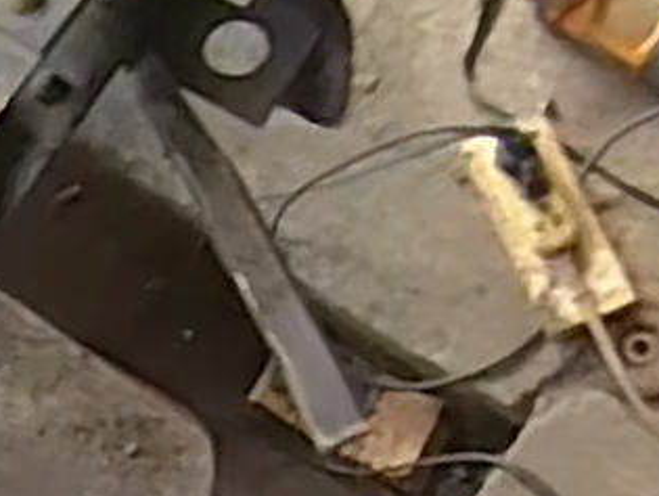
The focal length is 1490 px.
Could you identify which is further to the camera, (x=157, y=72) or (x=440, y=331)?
(x=440, y=331)

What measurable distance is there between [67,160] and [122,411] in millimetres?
478

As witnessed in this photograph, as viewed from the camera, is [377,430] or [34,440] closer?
[34,440]

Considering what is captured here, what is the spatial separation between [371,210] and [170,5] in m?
0.672

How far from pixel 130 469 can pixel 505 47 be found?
1.998 feet

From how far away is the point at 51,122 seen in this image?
635 millimetres

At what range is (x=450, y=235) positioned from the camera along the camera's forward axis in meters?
1.310

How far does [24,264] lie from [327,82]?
2.673ft

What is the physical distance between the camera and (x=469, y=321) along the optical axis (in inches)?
50.48

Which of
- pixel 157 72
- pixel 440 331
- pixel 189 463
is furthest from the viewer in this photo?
pixel 440 331

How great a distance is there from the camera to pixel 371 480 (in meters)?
1.336

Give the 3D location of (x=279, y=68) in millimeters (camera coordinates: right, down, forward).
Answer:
(-21, -77, 649)

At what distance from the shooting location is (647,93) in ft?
4.419

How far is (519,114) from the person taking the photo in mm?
1345

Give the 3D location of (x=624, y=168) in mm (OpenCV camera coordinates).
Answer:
(264, -71, 1329)

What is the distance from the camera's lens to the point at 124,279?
4.561ft

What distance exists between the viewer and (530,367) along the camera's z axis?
4.169ft

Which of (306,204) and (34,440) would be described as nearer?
(34,440)

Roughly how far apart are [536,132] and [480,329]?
7.08 inches

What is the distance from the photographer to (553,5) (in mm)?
1344

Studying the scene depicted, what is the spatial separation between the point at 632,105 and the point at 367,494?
0.426 meters

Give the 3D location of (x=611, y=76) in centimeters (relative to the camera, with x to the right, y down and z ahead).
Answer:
(25.9, -15.7, 136.5)

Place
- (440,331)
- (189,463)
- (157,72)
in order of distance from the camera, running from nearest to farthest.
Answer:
(157,72) → (189,463) → (440,331)
